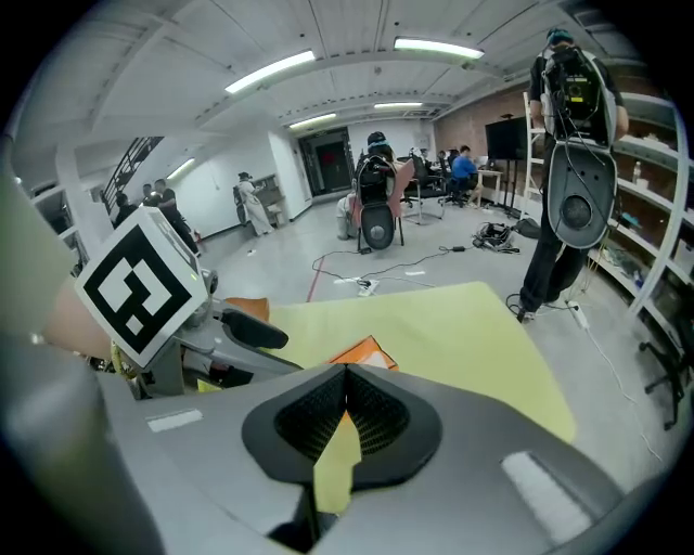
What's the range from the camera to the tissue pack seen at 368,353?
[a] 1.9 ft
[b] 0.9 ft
[b]
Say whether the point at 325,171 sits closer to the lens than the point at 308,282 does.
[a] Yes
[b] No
[b]
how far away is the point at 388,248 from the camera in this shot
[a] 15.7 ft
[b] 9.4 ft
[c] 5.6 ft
[c]
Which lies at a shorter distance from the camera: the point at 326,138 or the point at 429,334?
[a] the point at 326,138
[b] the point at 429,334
[b]
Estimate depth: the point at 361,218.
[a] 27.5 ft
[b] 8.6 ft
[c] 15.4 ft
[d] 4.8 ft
[d]
